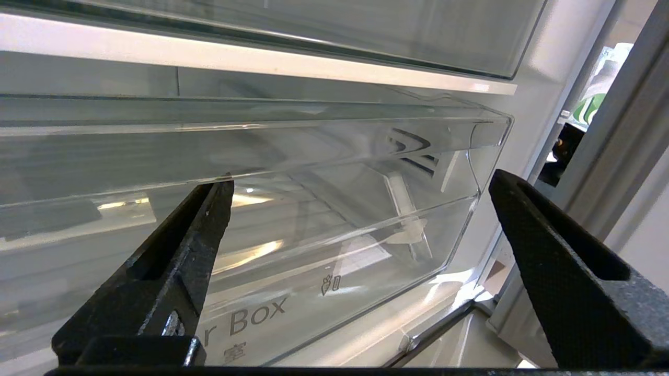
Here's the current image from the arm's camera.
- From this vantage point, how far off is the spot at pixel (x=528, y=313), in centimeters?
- roughly 26.0 cm
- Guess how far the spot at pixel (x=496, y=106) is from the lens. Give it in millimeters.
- roughly 238 mm
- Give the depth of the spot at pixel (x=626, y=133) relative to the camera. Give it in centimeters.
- roughly 19.8 cm
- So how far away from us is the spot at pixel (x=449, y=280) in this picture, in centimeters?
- roughly 30.2 cm
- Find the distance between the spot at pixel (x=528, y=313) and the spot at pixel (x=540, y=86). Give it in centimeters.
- roughly 17.2 cm
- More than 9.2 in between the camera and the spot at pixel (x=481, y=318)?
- yes
